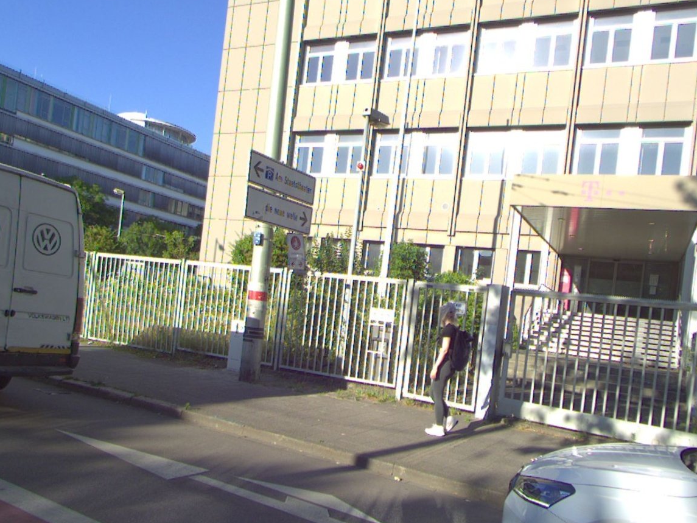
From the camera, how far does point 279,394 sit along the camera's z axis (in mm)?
9413

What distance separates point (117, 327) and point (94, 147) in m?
67.2

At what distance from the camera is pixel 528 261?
2631 centimetres

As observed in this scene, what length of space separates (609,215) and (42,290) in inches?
569

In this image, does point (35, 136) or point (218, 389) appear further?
point (35, 136)

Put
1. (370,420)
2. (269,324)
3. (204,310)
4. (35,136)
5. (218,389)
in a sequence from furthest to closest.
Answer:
(35,136), (204,310), (269,324), (218,389), (370,420)

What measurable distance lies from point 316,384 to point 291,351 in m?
0.95

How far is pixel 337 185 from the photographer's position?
3082 centimetres

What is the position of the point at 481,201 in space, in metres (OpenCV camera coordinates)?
(5.98, -2.55, 27.38)

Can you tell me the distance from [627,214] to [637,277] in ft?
31.8

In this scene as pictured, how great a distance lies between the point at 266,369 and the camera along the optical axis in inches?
448

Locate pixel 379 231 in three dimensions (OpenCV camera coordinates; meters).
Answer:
(1.50, -1.38, 29.30)

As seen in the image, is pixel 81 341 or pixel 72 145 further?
pixel 72 145

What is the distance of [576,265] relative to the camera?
983 inches

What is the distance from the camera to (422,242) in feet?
92.8

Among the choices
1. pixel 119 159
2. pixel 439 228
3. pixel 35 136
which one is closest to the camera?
pixel 439 228

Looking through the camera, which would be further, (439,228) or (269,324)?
(439,228)

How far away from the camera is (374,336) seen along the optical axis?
10680mm

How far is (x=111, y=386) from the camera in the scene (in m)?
8.62

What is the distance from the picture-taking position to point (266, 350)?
11.6 m

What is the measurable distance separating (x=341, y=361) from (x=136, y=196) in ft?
248

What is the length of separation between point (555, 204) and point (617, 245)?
21.7 ft

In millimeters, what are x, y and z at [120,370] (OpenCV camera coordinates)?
(-3898, 1801, 10174)
